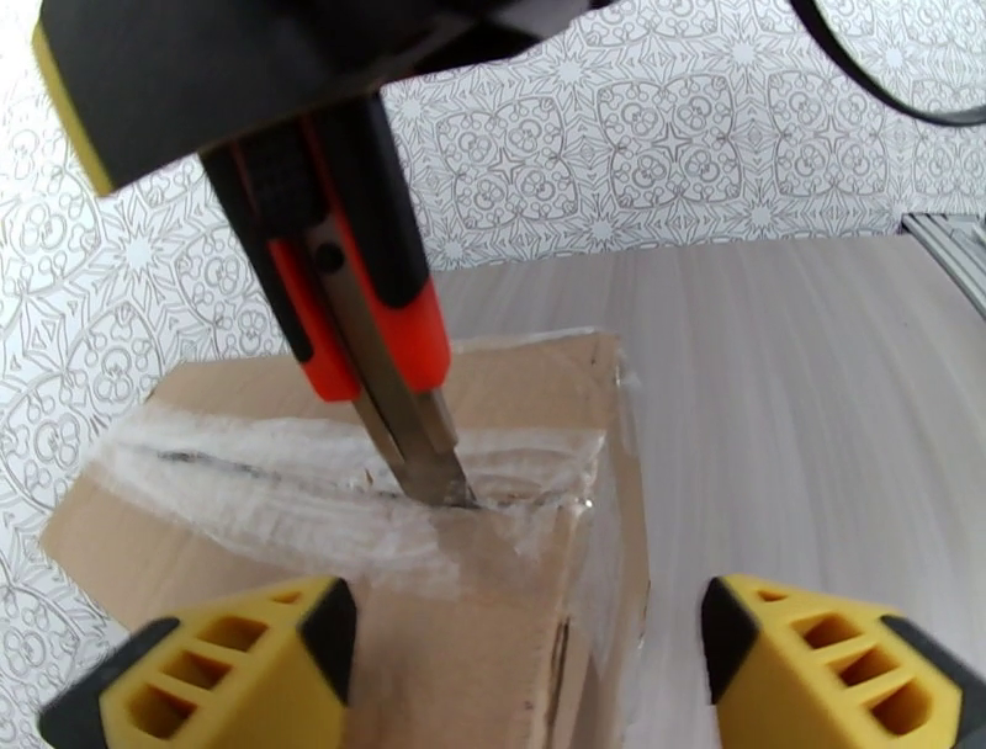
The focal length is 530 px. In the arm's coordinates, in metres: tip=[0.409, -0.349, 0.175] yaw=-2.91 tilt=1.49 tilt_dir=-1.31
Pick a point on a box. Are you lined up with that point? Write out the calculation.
Box: pixel (247, 543)
Where the gripper would land if lowered vertically: (534, 612)
Gap right in the image ~ -0.082 m
Gap up in the image ~ 0.026 m
Image right, in the arm's axes = (cos(yaw), sin(yaw)) = (cos(-2.91), sin(-2.91)) = (-0.973, -0.230)
Image up, in the arm's axes = (-sin(yaw), cos(yaw)) = (0.230, -0.973)
Move = gap right * image right + gap up * image up = -0.082 * (-0.973, -0.230) + 0.026 * (0.230, -0.973) = (0.086, -0.006) m
Goal = tip + move = (0.409, -0.349) + (0.086, -0.006) = (0.495, -0.355) m
Distance to move = sqrt(0.086**2 + (-0.006)**2) = 0.086 m
Lined up (within 0.02 m)? 0.086 >= 0.02, so no
